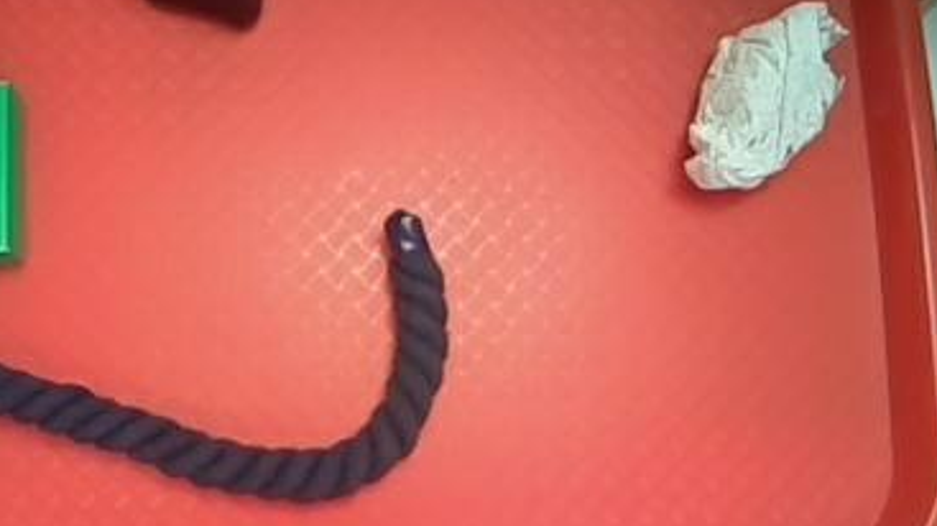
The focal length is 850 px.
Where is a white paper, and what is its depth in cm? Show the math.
Location: (772, 88)
Opposite edges: (731, 187), (805, 2)
Span in pixels = sqrt((805 - 731)^2 + (187 - 2)^2) = 199 px
Real span: about 6.7 cm
Depth = focal length * real span / span in pixels = 850 * 6.7 / 199 = 28.6 cm
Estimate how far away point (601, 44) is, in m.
0.301
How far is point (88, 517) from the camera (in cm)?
28.4
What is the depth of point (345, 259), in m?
0.292
